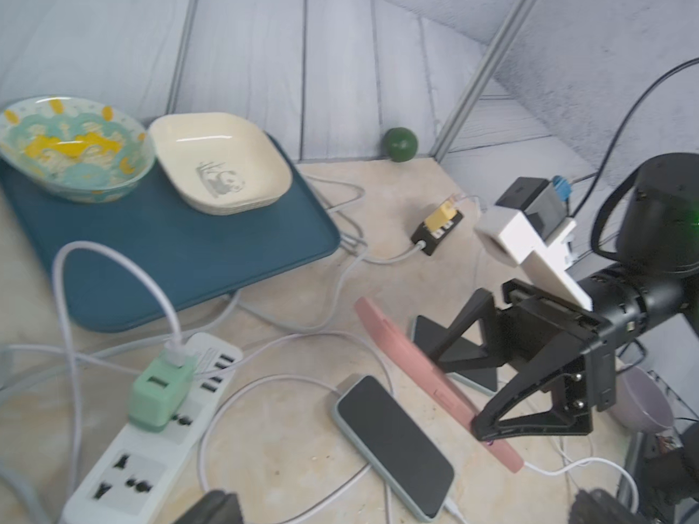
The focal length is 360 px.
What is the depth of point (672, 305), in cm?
25.9
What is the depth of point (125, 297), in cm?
33.6
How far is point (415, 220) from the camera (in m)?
0.683
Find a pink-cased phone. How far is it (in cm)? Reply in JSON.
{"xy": [388, 336], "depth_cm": 21.9}
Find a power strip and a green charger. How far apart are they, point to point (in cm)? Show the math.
Power strip: at (115, 502), depth ≈ 23.7 cm
Green charger: at (162, 386), depth ≈ 24.5 cm
Gap in the image plane ≈ 7.4 cm
Depth gap = 24.5 − 23.7 = 0.8 cm
Distance = √(gap in the image plane² + depth gap²) = √(7.4² + 0.8²) = 7.4 cm
